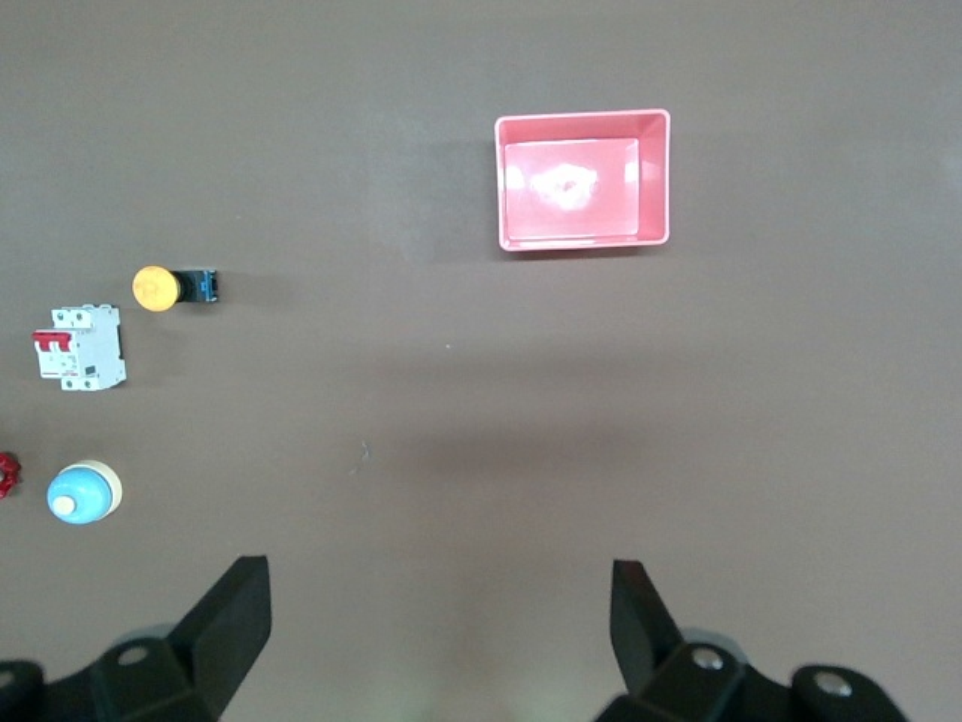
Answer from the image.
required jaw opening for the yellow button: 0.041 m
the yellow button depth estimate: 0.494 m
